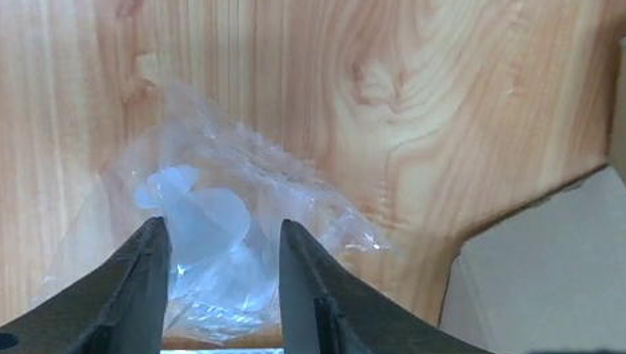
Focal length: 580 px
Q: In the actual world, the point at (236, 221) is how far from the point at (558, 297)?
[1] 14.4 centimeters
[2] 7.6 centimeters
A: 1
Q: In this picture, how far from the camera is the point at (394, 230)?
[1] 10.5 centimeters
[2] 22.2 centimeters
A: 2
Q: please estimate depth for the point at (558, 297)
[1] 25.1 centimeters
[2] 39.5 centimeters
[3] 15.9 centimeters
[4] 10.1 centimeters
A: 1
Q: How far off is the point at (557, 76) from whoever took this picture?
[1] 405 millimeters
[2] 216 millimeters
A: 2
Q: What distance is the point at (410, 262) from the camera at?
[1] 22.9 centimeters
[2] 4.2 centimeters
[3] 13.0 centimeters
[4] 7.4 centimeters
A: 1
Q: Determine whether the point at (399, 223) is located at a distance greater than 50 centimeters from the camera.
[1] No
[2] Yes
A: 1
